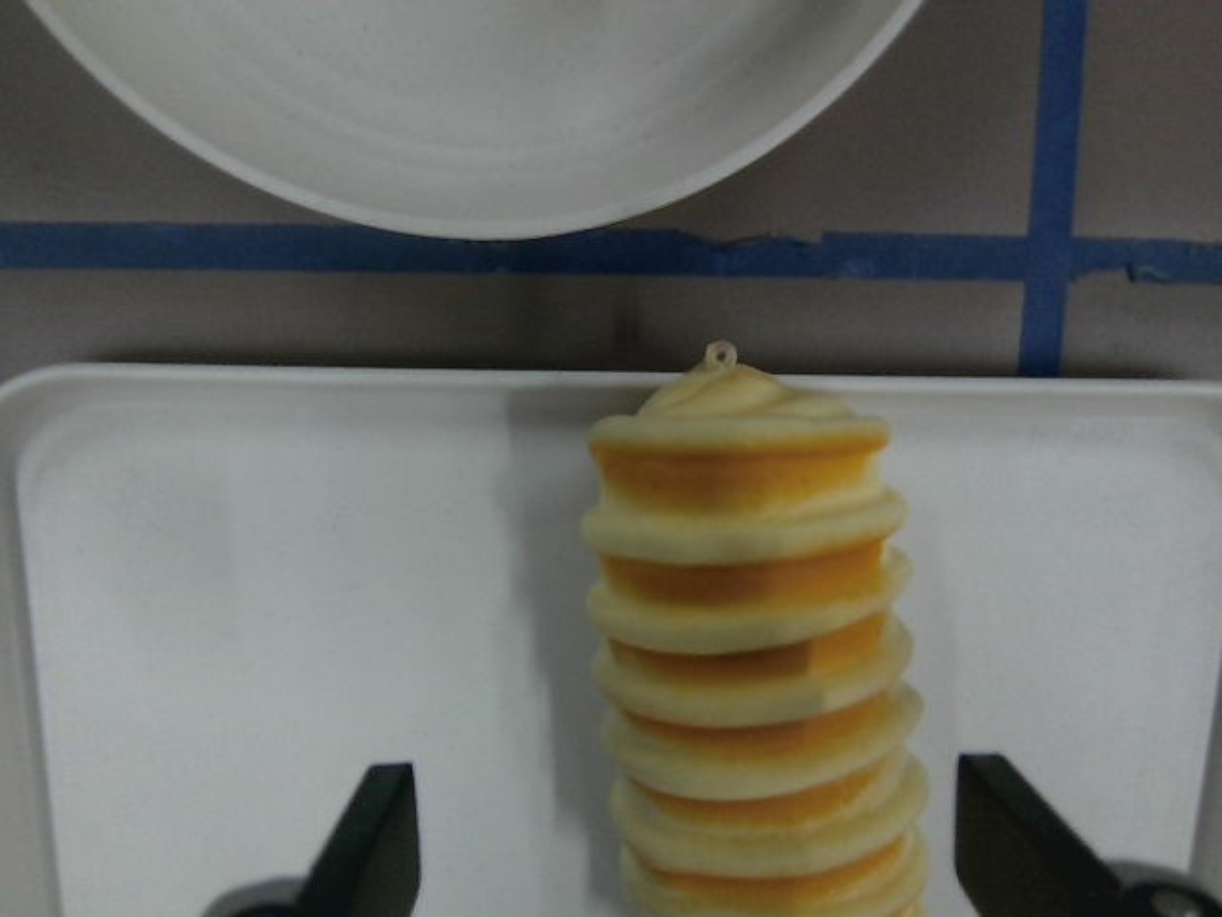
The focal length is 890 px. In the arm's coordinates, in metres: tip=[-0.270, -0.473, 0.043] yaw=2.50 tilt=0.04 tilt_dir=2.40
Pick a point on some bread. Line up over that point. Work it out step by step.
Bread: at (751, 650)
Spot straight below the gripper: (677, 765)
Offset right in the picture ≈ 0.014 m
Offset up in the picture ≈ 0.023 m
Picture right, in the arm's axes = (cos(yaw), sin(yaw)) = (cos(2.50), sin(2.50)) = (-0.801, 0.598)
Picture up, in the arm's axes = (-sin(yaw), cos(yaw)) = (-0.598, -0.801)
Move = offset right · picture right + offset up · picture up = 0.014 · (-0.801, 0.598) + 0.023 · (-0.598, -0.801) = (-0.025, -0.010) m
Target = tip + move = (-0.270, -0.473) + (-0.025, -0.010) = (-0.295, -0.483) m
Distance to move = √((-0.025)² + (-0.010)²) = 0.027 m
Already lined up (within 0.02 m)? 0.027 ≥ 0.02, so no
